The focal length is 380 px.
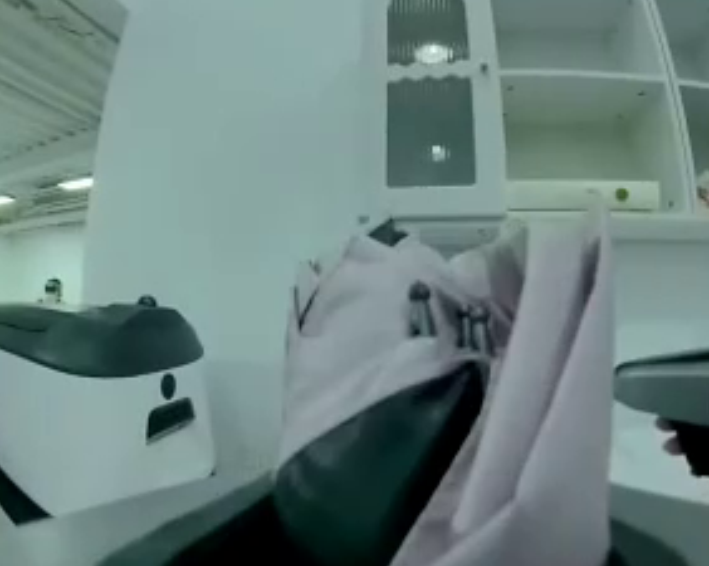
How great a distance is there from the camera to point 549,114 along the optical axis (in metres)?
0.814

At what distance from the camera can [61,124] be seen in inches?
94.09

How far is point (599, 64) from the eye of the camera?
2.739 ft

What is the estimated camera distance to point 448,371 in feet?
0.289

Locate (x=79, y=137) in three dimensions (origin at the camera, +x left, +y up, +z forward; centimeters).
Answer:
(222.1, 115.3, 259.1)

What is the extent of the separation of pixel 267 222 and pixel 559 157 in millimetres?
810

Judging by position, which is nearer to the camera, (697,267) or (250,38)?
(697,267)

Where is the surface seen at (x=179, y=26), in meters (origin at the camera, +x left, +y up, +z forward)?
(0.672, 0.962, 1.210)

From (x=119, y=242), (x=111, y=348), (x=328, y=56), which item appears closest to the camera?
(x=111, y=348)

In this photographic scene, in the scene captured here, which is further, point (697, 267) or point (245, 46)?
point (245, 46)

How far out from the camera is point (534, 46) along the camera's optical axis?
88.1 centimetres

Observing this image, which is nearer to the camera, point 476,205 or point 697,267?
point 476,205

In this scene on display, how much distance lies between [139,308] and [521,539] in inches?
31.11

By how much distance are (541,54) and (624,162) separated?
0.376 metres

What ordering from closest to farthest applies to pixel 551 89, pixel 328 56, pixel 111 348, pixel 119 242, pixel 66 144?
pixel 111 348, pixel 551 89, pixel 328 56, pixel 119 242, pixel 66 144

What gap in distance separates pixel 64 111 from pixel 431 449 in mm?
3276

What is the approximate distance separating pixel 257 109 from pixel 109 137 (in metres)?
0.654

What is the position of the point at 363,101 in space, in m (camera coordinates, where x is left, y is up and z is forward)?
(-0.015, 0.380, 0.747)

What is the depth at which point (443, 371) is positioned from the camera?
0.289 feet

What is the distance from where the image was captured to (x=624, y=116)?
0.772 metres

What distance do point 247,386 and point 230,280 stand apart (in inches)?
12.21

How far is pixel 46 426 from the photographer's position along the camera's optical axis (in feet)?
1.676

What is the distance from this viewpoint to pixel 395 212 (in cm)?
71.8
